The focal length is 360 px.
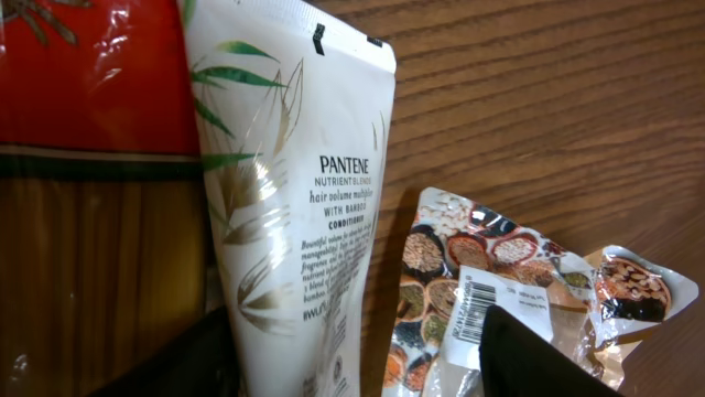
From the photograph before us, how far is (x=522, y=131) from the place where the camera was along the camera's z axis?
0.167 meters

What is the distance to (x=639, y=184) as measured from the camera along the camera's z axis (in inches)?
8.78

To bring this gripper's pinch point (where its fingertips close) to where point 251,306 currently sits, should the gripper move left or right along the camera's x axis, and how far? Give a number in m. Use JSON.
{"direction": "left", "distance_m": 0.021}

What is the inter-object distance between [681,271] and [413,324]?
0.274 m

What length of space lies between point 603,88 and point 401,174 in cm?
13.3

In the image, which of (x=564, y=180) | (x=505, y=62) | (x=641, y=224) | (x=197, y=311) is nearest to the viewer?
(x=197, y=311)

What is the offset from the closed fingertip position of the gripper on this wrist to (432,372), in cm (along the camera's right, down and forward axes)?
(2.9, 2.9, 3.5)

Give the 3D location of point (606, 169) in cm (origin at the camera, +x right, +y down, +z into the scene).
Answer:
(14.4, -1.8, 20.3)

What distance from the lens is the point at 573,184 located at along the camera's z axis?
192mm

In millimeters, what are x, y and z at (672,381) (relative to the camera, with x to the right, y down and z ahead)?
(275, 157, 308)

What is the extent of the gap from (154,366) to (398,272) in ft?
0.329

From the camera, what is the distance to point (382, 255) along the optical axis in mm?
143

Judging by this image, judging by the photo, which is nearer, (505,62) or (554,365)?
(554,365)

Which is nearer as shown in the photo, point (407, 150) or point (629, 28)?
point (407, 150)

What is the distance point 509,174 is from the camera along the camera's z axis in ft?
0.551

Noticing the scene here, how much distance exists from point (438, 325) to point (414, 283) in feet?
0.057

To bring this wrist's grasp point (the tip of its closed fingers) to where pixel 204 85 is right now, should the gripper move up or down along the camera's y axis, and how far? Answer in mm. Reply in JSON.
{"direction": "up", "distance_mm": 57}

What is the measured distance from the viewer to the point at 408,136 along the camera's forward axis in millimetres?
139

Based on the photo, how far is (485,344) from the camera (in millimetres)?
83

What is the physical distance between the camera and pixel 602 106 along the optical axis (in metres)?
0.191

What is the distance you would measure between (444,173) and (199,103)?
0.105m

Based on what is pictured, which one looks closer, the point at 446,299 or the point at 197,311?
the point at 197,311

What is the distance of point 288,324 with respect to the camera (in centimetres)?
7.8

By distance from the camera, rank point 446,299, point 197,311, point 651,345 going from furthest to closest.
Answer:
point 651,345, point 446,299, point 197,311

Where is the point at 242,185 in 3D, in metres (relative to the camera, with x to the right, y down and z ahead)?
(-0.023, -0.003, 0.073)

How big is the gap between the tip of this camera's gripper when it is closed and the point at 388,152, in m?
0.067

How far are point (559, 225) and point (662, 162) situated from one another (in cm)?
10.5
